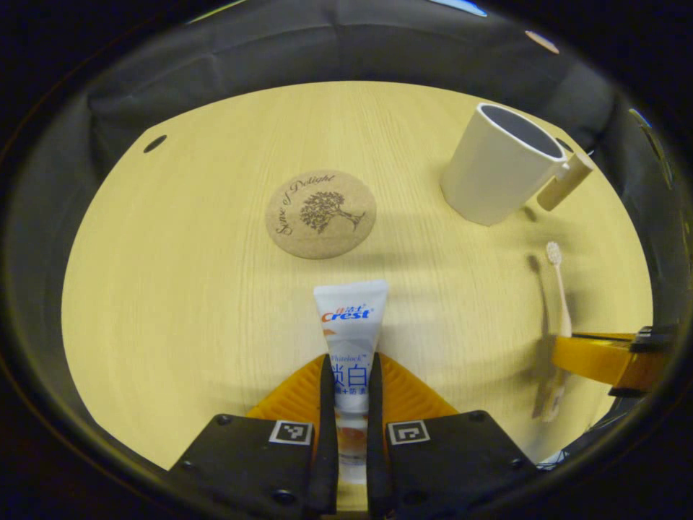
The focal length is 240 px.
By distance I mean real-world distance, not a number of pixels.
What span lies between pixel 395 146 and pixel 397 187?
0.263 feet

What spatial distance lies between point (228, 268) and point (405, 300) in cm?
16.3

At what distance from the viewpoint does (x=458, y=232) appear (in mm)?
207

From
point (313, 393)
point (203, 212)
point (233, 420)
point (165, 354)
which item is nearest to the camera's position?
point (233, 420)

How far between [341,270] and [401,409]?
13.5 cm

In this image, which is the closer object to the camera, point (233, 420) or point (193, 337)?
point (233, 420)

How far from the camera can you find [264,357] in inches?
6.57

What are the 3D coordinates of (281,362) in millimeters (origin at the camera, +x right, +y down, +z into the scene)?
(-54, 94, 166)

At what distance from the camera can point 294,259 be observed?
7.81 inches

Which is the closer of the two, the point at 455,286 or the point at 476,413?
the point at 476,413

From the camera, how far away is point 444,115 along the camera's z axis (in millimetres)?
291

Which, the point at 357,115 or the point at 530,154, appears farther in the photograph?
the point at 357,115

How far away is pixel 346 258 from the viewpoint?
0.198 metres

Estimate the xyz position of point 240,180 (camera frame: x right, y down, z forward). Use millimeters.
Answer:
(-126, -107, 237)

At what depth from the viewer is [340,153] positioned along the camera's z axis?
24.7 cm

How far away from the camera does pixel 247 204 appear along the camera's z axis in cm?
22.3

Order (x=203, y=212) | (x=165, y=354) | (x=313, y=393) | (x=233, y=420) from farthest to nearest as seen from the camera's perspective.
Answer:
(x=203, y=212)
(x=165, y=354)
(x=313, y=393)
(x=233, y=420)

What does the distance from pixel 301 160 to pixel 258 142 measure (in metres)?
0.088

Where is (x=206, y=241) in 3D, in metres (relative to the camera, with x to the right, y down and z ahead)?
(-0.145, -0.022, 0.208)

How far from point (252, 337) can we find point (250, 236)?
107 millimetres

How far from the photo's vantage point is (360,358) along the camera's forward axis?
115 millimetres

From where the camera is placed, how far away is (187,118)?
331 millimetres

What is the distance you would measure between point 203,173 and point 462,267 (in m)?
0.334
